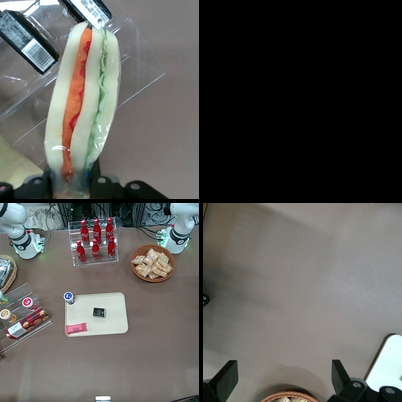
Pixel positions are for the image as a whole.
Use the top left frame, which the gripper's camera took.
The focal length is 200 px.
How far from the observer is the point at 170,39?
1.178ft

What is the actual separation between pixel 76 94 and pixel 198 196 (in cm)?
48.1

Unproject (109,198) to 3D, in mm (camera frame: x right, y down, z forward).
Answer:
(5, 45, 89)

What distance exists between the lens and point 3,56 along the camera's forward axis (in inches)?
13.18

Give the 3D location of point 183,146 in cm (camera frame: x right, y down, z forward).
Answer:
(18.1, 10.2, 43.4)

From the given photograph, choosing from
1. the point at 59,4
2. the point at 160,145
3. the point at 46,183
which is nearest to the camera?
the point at 46,183

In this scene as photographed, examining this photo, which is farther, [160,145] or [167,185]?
[167,185]

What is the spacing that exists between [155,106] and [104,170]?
0.179 meters

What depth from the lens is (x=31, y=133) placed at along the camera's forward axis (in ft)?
1.264

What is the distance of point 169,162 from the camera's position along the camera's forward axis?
0.443 metres

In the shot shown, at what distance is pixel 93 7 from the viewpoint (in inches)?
7.90

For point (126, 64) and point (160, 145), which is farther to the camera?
point (160, 145)

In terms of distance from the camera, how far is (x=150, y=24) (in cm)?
34.7

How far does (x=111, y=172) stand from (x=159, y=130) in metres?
0.139

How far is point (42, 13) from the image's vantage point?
321mm

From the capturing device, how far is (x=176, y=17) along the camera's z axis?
34.8 centimetres

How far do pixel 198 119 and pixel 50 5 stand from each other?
0.363 m
